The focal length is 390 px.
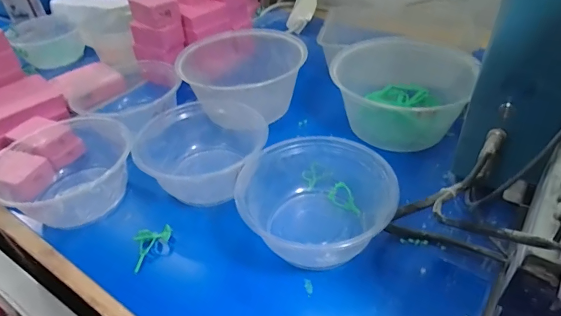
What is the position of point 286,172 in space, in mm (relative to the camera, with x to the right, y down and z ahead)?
(6, 15, 390)

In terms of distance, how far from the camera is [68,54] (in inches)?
27.92

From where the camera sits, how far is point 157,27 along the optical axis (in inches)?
21.68

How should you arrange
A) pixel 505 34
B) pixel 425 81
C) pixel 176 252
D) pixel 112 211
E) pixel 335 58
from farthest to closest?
pixel 425 81 > pixel 335 58 > pixel 112 211 > pixel 176 252 > pixel 505 34

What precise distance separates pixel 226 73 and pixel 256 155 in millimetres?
256

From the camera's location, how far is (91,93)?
1.885ft

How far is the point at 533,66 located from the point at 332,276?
0.749 feet

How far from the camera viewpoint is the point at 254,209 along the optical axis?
1.215 ft

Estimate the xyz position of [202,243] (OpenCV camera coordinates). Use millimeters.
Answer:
(-76, 83, 379)

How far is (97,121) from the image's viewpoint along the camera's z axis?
1.425 feet

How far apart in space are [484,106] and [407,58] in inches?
8.13

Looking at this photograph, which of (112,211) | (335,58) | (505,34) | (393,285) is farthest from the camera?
(335,58)

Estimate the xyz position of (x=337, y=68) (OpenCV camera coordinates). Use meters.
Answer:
(0.067, -0.106, 0.463)

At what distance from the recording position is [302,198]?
0.395m

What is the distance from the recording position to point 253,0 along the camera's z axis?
32.65 inches

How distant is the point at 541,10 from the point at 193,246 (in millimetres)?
345

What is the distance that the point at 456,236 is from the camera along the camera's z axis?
1.176 feet

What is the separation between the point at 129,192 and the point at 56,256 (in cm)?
9.3

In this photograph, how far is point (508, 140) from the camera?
339 mm

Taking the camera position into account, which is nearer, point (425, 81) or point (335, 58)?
point (335, 58)

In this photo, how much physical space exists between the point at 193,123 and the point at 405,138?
0.808ft

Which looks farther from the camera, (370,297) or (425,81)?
(425,81)

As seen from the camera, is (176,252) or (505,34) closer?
(505,34)
